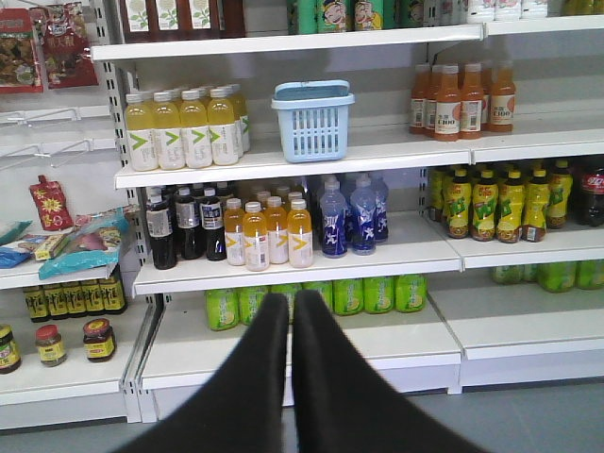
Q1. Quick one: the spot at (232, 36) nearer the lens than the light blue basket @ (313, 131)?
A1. No

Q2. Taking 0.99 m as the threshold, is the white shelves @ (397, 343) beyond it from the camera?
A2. Yes

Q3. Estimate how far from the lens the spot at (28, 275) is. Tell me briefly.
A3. Close to 1.18 m.

